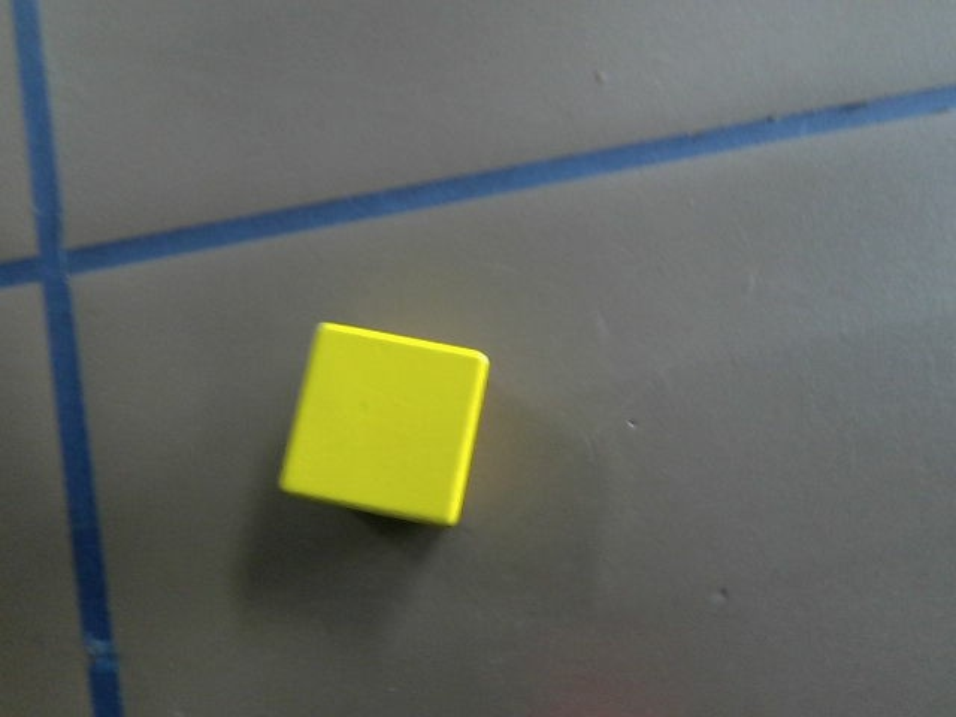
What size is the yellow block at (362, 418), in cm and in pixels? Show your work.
Physical size ≈ 4.9 cm
Endpoints: (299, 406), (474, 441)
Apparent size = √((474 - 299)² + (441 - 406)²) = 178 px
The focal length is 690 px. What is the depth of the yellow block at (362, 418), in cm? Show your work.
Depth = focal length × physical size / apparent size = 690 × 4.9 / 178 = 19.0 cm
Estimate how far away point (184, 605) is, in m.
0.23
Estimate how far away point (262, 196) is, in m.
0.25
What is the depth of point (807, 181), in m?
0.26
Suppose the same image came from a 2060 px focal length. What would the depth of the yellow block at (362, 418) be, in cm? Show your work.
Depth = focal length × physical size / apparent size = 2060 × 4.9 / 178 = 56.7 cm
